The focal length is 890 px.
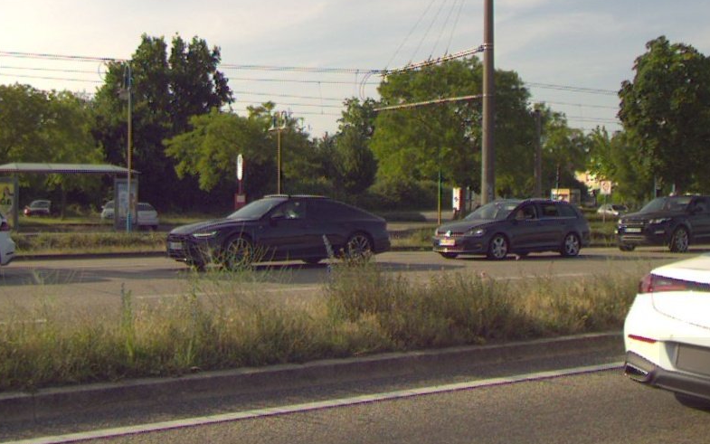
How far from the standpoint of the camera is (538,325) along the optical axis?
15.9 feet

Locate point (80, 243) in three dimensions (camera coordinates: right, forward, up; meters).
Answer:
(-7.16, 22.58, -0.56)

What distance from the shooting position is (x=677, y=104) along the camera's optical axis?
32.8m

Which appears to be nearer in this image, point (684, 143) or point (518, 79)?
point (684, 143)

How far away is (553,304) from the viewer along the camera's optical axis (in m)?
4.83

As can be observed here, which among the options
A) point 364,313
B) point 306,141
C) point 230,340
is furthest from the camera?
point 306,141

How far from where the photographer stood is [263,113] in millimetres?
51863

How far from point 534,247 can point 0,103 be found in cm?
2947

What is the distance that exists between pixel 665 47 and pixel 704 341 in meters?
32.1

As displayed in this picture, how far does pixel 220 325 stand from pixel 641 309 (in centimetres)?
332

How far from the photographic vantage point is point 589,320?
4670 millimetres

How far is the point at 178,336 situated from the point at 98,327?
0.58 meters

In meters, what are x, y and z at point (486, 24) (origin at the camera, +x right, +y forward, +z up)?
(4.90, 34.75, 7.24)

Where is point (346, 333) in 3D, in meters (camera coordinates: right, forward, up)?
(-0.08, 7.13, -0.84)

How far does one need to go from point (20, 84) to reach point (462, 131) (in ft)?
84.0

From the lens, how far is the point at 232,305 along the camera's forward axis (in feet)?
23.7

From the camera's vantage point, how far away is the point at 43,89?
45.9m

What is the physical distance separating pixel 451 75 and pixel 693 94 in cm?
2128

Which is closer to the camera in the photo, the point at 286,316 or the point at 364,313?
the point at 286,316

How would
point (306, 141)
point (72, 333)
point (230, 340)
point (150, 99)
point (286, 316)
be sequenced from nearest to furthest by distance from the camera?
point (72, 333)
point (230, 340)
point (286, 316)
point (306, 141)
point (150, 99)

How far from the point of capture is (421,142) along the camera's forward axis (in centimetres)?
5118

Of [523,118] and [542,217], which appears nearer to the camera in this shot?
[542,217]

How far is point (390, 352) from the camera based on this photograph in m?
7.14
